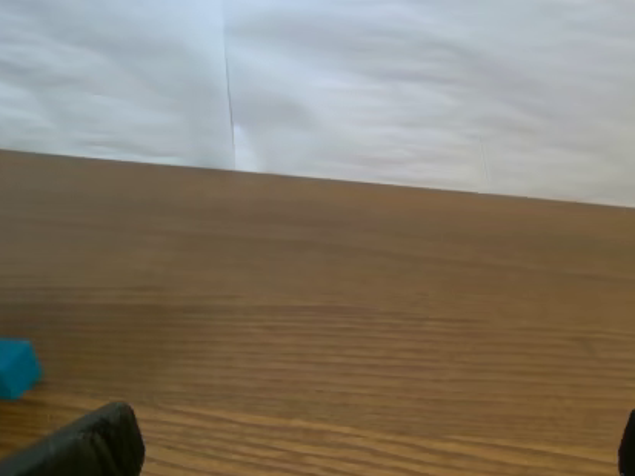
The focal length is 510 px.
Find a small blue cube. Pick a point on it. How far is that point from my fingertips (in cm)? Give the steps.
Where the fingertips would meet: at (378, 433), depth ≈ 9.9 cm
Small blue cube: at (2, 367), depth ≈ 30.0 cm
Ahead = object depth − fingertip depth = 30.0 − 9.9 = 20.1 cm
Right of the fingertips ≈ -22.5 cm
Down from the fingertips ≈ 2.3 cm
Distance = √(ahead² + right² + down²) = √(20.1² + (-22.5)² + 2.3²) = 30.3 cm
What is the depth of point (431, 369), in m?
0.359
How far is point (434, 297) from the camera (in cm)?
43.5
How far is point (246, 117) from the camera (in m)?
0.602
